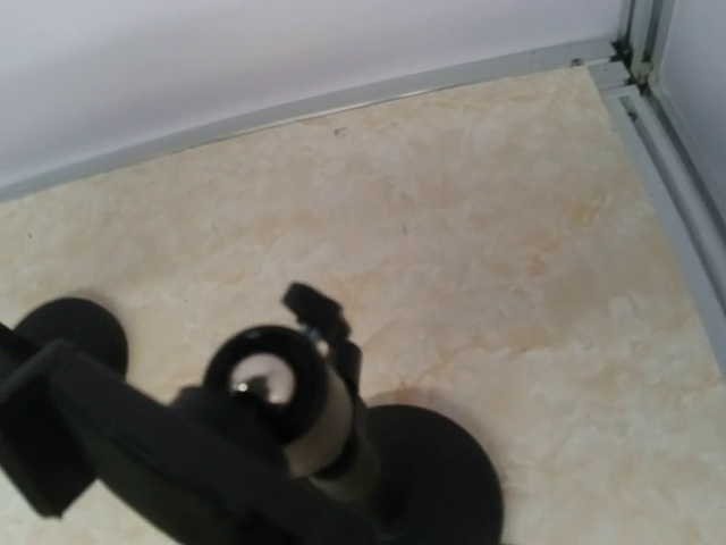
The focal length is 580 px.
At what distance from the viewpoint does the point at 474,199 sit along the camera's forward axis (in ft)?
1.249

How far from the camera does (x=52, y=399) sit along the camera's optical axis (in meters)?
0.103

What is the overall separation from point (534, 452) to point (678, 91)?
314 mm

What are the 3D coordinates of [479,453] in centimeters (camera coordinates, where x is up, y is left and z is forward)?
(-9.2, -6.2, 28.5)

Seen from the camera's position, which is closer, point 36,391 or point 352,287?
point 36,391

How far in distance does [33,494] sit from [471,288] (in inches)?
11.02

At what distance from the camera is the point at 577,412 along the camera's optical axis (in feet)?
0.975

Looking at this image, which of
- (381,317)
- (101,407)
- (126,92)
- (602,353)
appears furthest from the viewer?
(126,92)

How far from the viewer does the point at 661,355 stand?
0.302 metres

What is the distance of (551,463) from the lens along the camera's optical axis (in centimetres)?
28.7

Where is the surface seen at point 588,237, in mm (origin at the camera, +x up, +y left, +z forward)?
(22, -145, 349)

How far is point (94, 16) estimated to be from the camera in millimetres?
388

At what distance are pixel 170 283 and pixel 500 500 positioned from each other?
0.260 meters

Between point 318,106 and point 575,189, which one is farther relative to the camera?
point 318,106

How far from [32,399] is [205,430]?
41 mm

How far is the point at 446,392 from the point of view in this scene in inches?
12.56

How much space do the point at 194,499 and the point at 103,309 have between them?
0.338 m

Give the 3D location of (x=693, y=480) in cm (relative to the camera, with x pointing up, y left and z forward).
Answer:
(-10.8, -17.4, 26.5)

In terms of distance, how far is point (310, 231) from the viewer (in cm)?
39.4

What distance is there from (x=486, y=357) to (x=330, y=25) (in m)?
0.276

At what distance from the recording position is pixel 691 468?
0.880 feet

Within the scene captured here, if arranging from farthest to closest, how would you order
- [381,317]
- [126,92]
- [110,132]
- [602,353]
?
[110,132] → [126,92] → [381,317] → [602,353]

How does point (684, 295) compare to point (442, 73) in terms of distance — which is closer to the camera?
point (684, 295)
